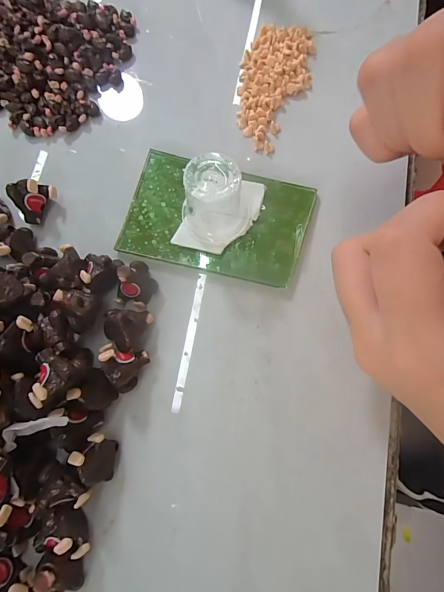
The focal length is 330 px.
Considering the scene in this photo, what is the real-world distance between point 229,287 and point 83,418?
101mm

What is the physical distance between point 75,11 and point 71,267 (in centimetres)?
18.7

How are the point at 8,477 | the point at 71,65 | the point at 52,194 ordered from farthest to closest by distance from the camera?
the point at 71,65 → the point at 52,194 → the point at 8,477

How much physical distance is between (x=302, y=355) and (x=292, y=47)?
0.660ft

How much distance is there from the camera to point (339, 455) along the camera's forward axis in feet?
0.56

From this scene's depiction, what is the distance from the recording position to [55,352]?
15.9cm

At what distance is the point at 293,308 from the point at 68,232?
0.461 ft

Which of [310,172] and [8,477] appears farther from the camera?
[310,172]

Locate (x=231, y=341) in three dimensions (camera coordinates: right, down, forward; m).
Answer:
(0.005, 0.025, 0.182)

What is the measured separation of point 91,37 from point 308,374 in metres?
0.26

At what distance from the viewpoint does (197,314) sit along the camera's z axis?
7.30 inches

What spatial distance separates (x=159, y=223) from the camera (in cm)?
19.4

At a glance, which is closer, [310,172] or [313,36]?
[310,172]

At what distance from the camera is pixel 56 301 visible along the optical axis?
0.554 feet

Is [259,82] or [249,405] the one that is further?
[259,82]

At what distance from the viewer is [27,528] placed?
0.15 meters

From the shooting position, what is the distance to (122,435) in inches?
6.75

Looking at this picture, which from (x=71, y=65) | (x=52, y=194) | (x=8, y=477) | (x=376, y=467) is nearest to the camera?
(x=8, y=477)

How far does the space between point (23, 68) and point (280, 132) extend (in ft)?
0.56

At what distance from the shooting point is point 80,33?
22.0 cm

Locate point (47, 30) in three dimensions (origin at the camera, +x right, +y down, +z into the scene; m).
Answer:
(-0.114, -0.173, 0.216)

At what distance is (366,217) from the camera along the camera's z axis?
18.9cm

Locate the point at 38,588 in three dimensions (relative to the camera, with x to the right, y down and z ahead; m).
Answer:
(-0.077, 0.122, 0.139)
